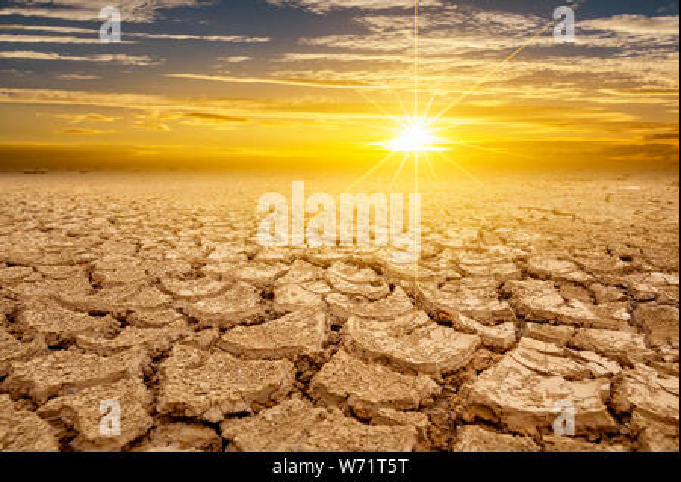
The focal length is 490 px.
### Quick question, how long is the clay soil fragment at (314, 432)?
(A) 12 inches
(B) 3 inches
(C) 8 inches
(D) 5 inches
C

